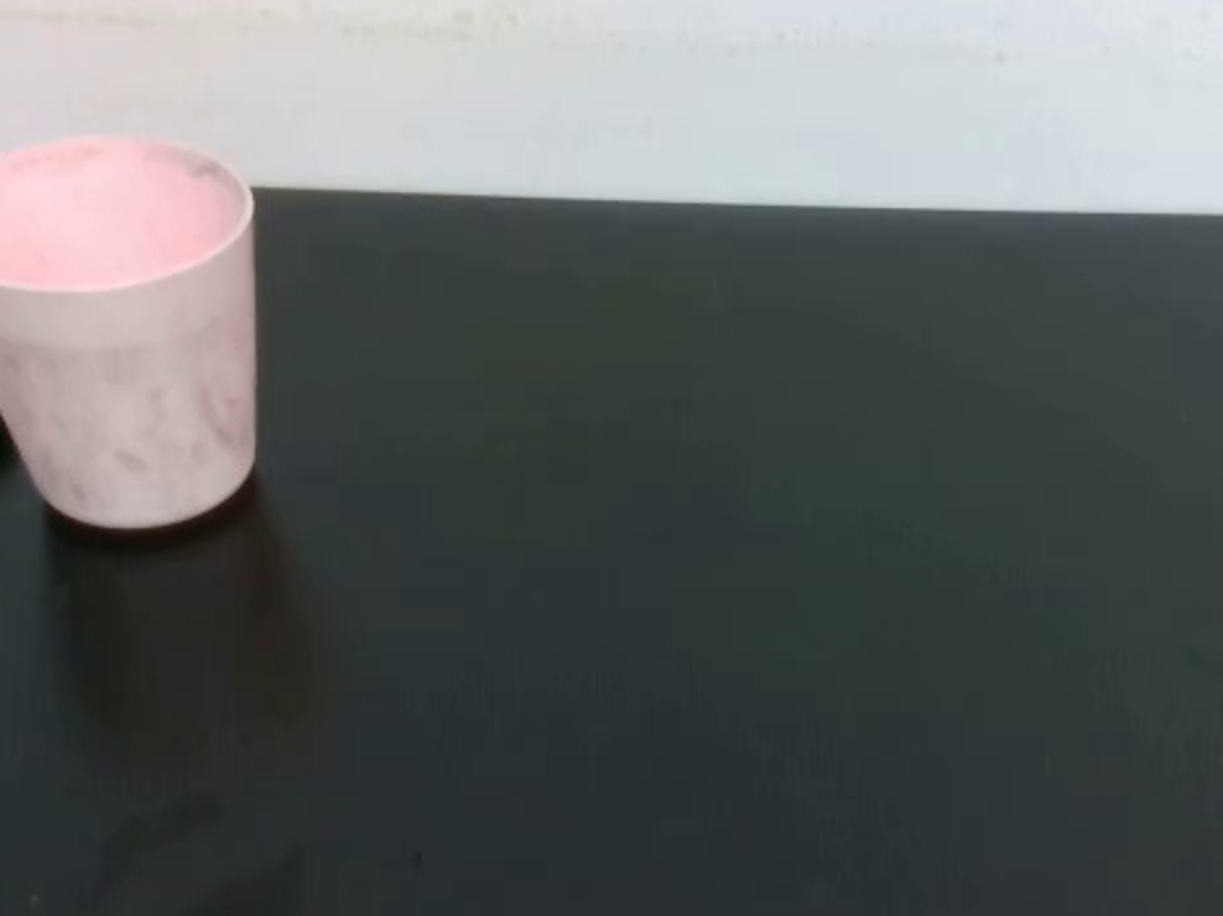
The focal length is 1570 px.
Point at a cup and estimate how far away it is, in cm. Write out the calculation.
Pixel: (110, 240)
Endpoints: (109, 139), (109, 526)
Size in the image = 526 − 139 = 387 px
Actual size ≈ 11.2 cm
Depth = focal length × actual size / size in the image = 1570 × 11.2 / 387 = 45.4 cm
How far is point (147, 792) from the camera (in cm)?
37.6
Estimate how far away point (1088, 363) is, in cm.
56.4
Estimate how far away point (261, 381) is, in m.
0.50
